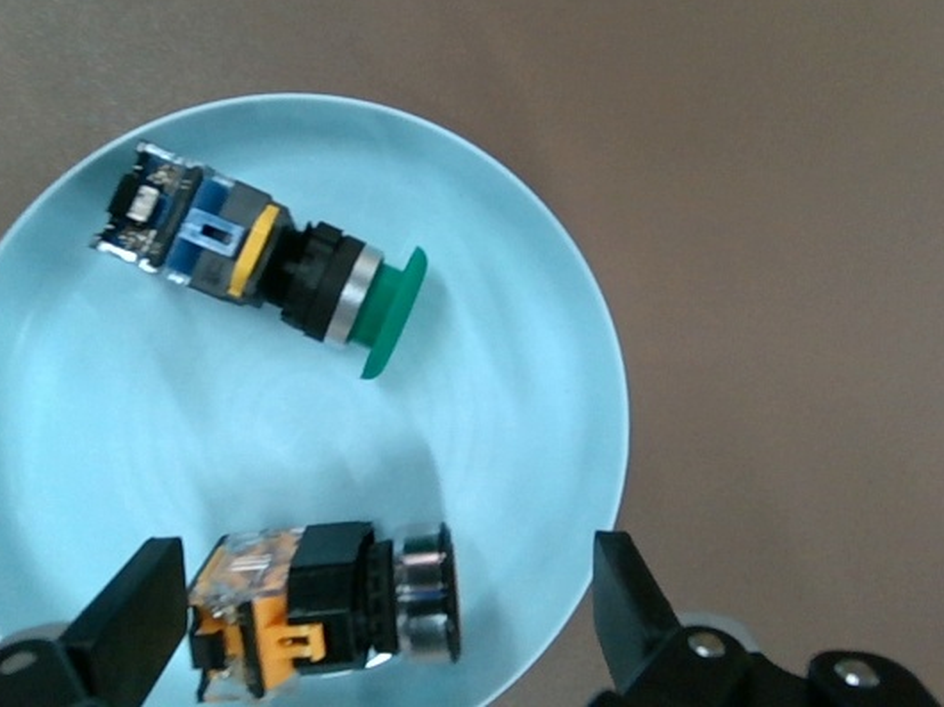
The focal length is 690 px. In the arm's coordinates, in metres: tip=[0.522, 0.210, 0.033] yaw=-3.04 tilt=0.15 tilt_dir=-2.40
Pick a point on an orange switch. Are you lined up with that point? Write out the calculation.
Orange switch: pixel (326, 601)
Spot straight below the gripper: (385, 495)
Offset right in the image ≈ -0.017 m
Offset up in the image ≈ -0.016 m
Image right, in the arm's axes = (cos(yaw), sin(yaw)) = (cos(-3.04), sin(-3.04)) = (-0.995, -0.101)
Image up, in the arm's axes = (-sin(yaw), cos(yaw)) = (0.101, -0.995)
Move = offset right × image right + offset up × image up = -0.017 × (-0.995, -0.101) + (-0.016) × (0.101, -0.995) = (0.015, 0.018) m
Target = tip + move = (0.522, 0.210) + (0.015, 0.018) = (0.537, 0.228) m
Distance to move = √(0.015² + 0.018²) = 0.023 m
Lined up (within 0.02 m)? 0.023 ≥ 0.02, so no
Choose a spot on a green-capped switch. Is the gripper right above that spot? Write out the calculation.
Green-capped switch: pixel (262, 262)
Spot straight below the gripper: (385, 495)
Offset right in the image ≈ -0.030 m
Offset up in the image ≈ 0.068 m
Image right, in the arm's axes = (cos(yaw), sin(yaw)) = (cos(-3.04), sin(-3.04)) = (-0.995, -0.101)
Image up, in the arm's axes = (-sin(yaw), cos(yaw)) = (0.101, -0.995)
Move = offset right × image right + offset up × image up = -0.030 × (-0.995, -0.101) + 0.068 × (0.101, -0.995) = (0.037, -0.065) m
Target = tip + move = (0.522, 0.210) + (0.037, -0.065) = (0.559, 0.145) m
Distance to move = √(0.037² + (-0.065)²) = 0.075 m
Lined up (within 0.02 m)? 0.075 ≥ 0.02, so no
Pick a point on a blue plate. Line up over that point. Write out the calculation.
Blue plate: pixel (59, 440)
Spot straight below the gripper: (385, 495)
Offset right in the image ≈ -0.092 m
Offset up in the image ≈ 0.020 m
Image right, in the arm's axes = (cos(yaw), sin(yaw)) = (cos(-3.04), sin(-3.04)) = (-0.995, -0.101)
Image up, in the arm's axes = (-sin(yaw), cos(yaw)) = (0.101, -0.995)
Move = offset right × image right + offset up × image up = -0.092 × (-0.995, -0.101) + 0.020 × (0.101, -0.995) = (0.094, -0.011) m
Target = tip + move = (0.522, 0.210) + (0.094, -0.011) = (0.616, 0.199) m
Distance to move = √(0.094² + (-0.011)²) = 0.095 m
Already lined up (within 0.02 m)? 0.095 ≥ 0.02, so no
